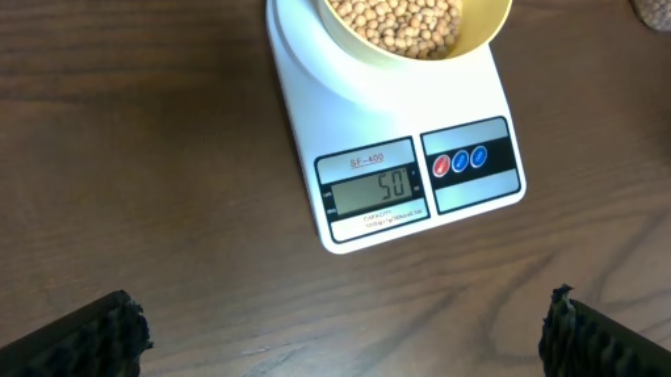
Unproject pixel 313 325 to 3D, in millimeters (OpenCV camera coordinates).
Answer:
(-14, 85, 270)

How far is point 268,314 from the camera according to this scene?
0.265 meters

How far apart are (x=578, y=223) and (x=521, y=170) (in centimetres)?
7.1

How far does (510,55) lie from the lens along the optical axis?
327 millimetres

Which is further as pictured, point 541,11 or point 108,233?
point 541,11

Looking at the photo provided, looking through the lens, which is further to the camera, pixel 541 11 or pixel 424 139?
pixel 541 11

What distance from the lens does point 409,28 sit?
250mm

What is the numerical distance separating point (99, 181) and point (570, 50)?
1.184 feet

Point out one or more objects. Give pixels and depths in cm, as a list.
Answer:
- scale (305, 120): 26.3 cm
- wooden table (83, 92): 26.1 cm
- bowl (486, 16): 24.8 cm

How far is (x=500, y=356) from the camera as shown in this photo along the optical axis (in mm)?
292

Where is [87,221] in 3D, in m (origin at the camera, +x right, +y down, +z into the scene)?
(-0.145, 0.019, 0.252)

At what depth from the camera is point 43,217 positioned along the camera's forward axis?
0.248 meters

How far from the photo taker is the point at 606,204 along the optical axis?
0.326m

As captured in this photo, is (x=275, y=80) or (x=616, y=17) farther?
(x=616, y=17)

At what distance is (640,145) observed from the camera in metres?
0.340

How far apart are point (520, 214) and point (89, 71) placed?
30.5cm

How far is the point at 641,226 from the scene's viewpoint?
33.0cm

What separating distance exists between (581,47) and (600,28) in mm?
30
